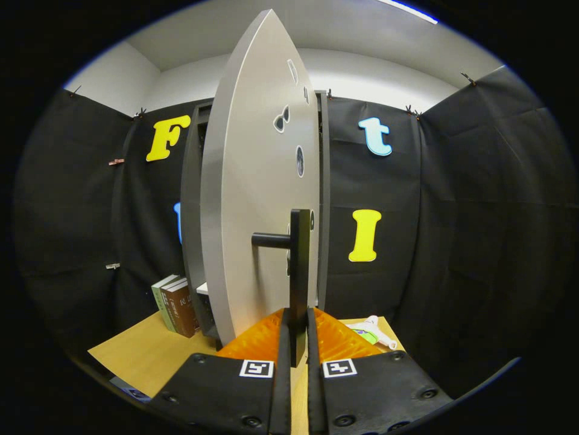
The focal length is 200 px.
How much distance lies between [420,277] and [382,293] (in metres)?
0.249

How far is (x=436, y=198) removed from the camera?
84.7cm

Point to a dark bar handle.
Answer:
[299, 272]

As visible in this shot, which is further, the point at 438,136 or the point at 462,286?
the point at 438,136

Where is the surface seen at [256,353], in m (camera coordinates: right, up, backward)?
(-0.019, -0.080, -0.079)

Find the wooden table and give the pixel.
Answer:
(149, 356)

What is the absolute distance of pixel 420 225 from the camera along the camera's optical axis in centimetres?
95.9

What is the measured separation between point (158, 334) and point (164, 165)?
0.898 meters

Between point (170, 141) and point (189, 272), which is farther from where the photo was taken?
point (170, 141)

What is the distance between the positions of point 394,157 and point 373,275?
0.765 meters

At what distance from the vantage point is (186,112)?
0.829 meters

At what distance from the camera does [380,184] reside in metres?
0.955

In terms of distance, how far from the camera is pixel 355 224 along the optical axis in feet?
3.176

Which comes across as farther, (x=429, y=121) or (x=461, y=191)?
(x=429, y=121)

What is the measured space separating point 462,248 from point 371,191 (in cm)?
57.4

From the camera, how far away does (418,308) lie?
2.707 feet

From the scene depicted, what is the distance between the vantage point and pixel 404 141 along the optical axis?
37.06 inches

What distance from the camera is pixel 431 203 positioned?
882 millimetres

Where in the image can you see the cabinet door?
(264, 199)

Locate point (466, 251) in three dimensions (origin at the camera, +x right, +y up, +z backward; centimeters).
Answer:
(77.5, -15.9, -59.6)
